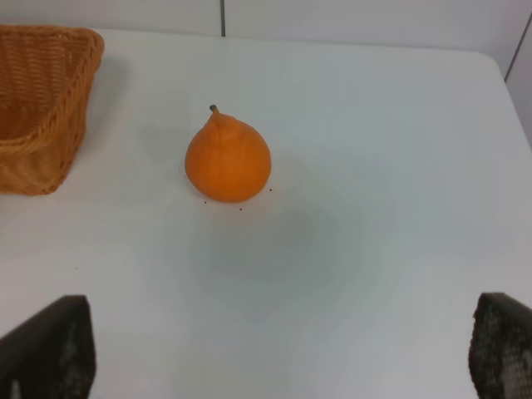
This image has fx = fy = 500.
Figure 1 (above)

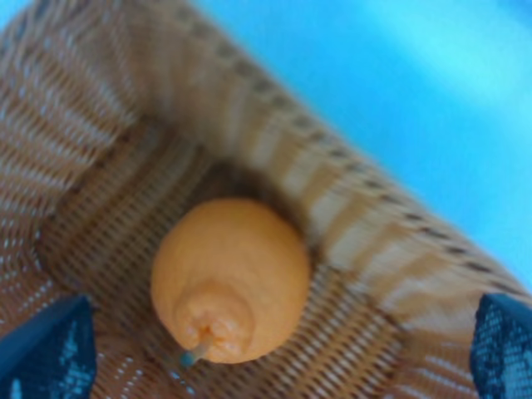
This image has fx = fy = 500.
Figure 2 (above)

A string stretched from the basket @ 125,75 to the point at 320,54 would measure 12.0 cm.
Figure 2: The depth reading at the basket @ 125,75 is 26.8 cm.
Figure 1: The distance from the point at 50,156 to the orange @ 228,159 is 16.9 cm.
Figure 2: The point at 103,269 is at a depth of 30.0 cm.
